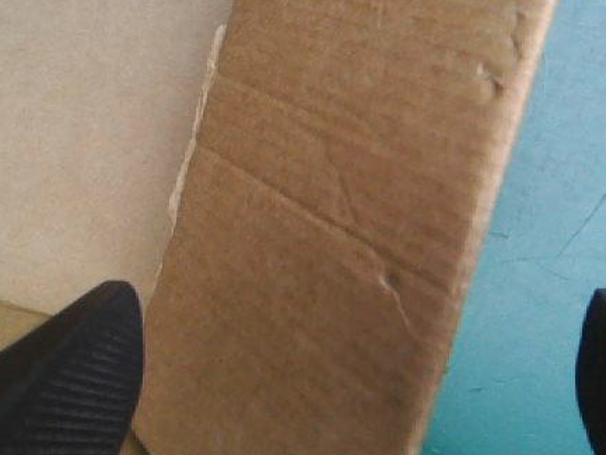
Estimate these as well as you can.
Figure out whether pixel x=430, y=133 or pixel x=505, y=443 is nearer the camera.
A: pixel x=505, y=443
B: pixel x=430, y=133
Answer:
B
Pixel x=539, y=340 is less than 10 cm from camera, true?
A: Yes
B: No
Answer:
B
How far into the scene is pixel x=144, y=245, counting from the camera?
A: 24.6 cm
B: 12.4 cm
Answer:
A
